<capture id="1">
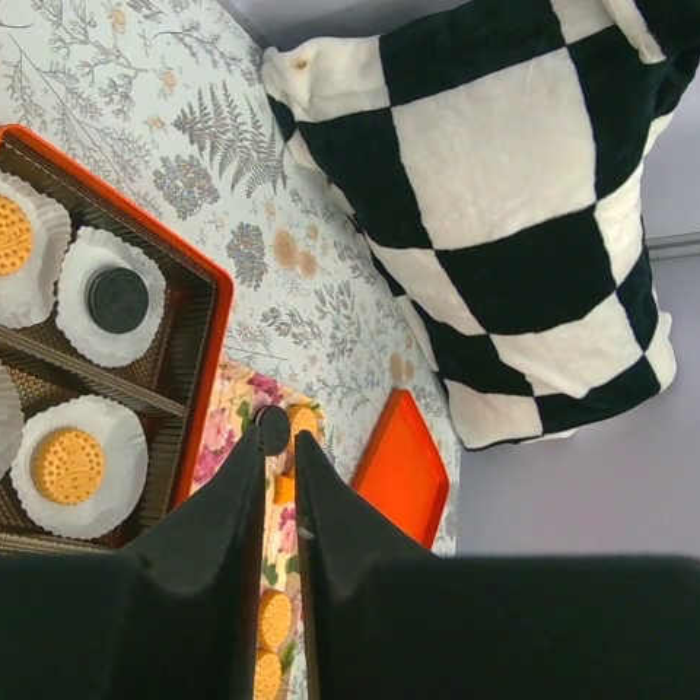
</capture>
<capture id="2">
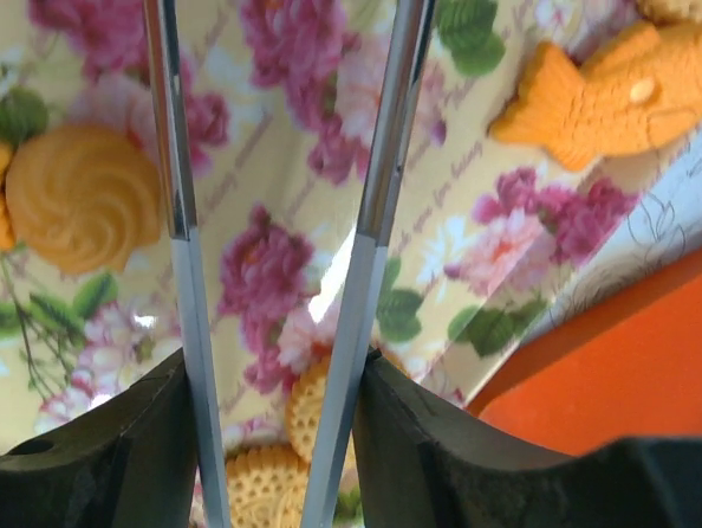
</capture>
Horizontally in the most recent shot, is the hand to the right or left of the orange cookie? Right
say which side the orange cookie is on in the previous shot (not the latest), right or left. Left
